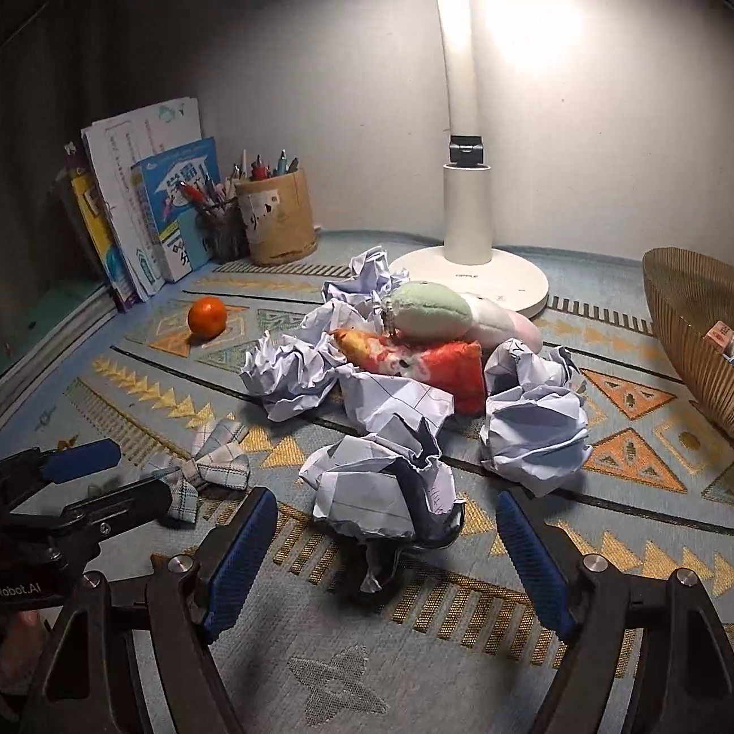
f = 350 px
Length of the soft toy at (428, 311) (longest side)? (Unit: millimeters) A rough figure will do. Leave out the unit.
46

Estimate the camera's range to the soft toy at (428, 311). (Unit: millimeters) A rough figure will do. Leave out the unit.
170

